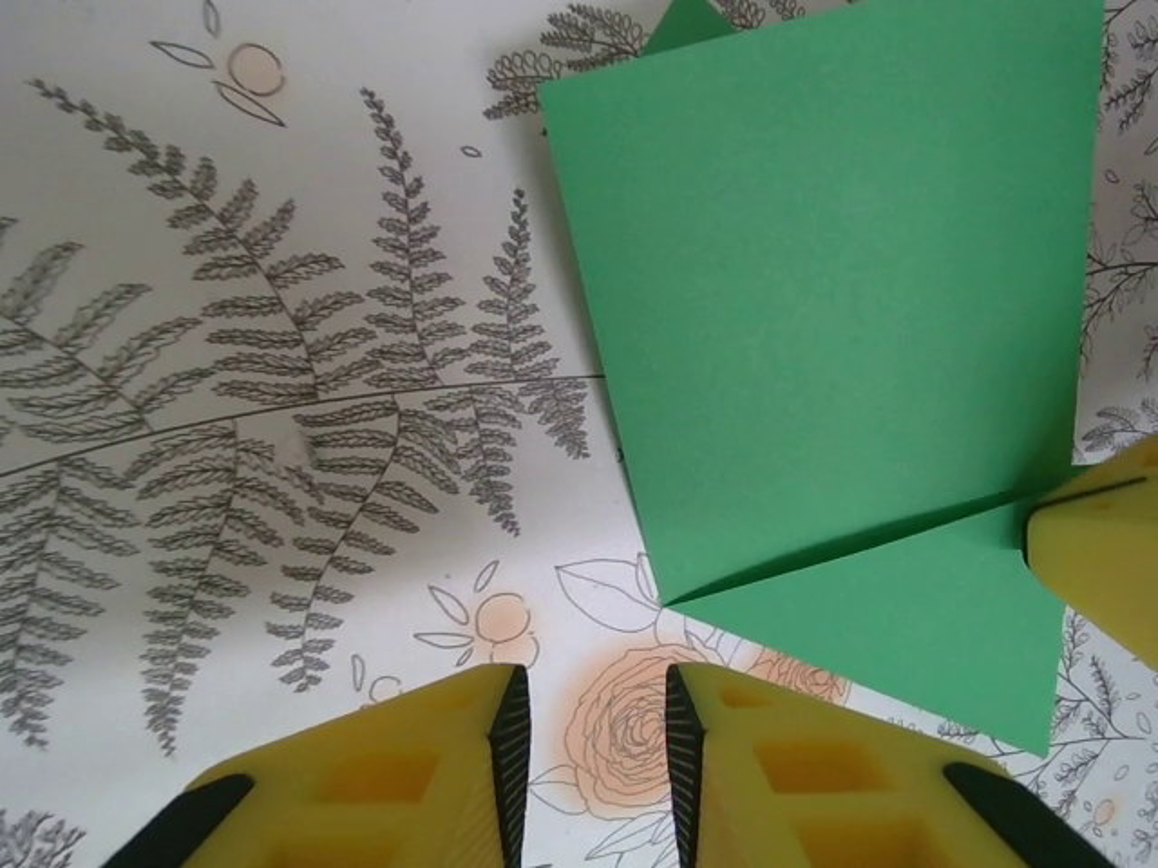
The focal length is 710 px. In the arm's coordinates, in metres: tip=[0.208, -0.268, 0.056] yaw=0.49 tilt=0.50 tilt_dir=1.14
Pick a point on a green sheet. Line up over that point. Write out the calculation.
Green sheet: pixel (829, 208)
Spot straight below the gripper: (505, 585)
Offset right in the image ≈ 0.054 m
Offset up in the image ≈ 0.067 m
Image right, in the arm's axes = (cos(yaw), sin(yaw)) = (cos(0.49), sin(0.49)) = (0.882, 0.471)
Image up, in the arm's axes = (-sin(yaw), cos(yaw)) = (-0.471, 0.882)
Move = offset right × image right + offset up × image up = 0.054 × (0.882, 0.471) + 0.067 × (-0.471, 0.882) = (0.016, 0.085) m
Target = tip + move = (0.208, -0.268) + (0.016, 0.085) = (0.224, -0.183) m
Distance to move = √(0.016² + 0.085²) = 0.086 m
Lined up before the move (within 0.02 m)? 0.086 ≥ 0.02, so no
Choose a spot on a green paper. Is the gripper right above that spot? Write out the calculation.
Green paper: pixel (677, 31)
Spot straight below the gripper: (505, 585)
Offset right in the image ≈ 0.035 m
Offset up in the image ≈ 0.102 m
Image right, in the arm's axes = (cos(yaw), sin(yaw)) = (cos(0.49), sin(0.49)) = (0.882, 0.471)
Image up, in the arm's axes = (-sin(yaw), cos(yaw)) = (-0.471, 0.882)
Move = offset right × image right + offset up × image up = 0.035 × (0.882, 0.471) + 0.102 × (-0.471, 0.882) = (-0.017, 0.106) m
Target = tip + move = (0.208, -0.268) + (-0.017, 0.106) = (0.191, -0.162) m
Distance to move = √((-0.017)² + 0.106²) = 0.107 m
Lined up (within 0.02 m)? 0.107 ≥ 0.02, so no
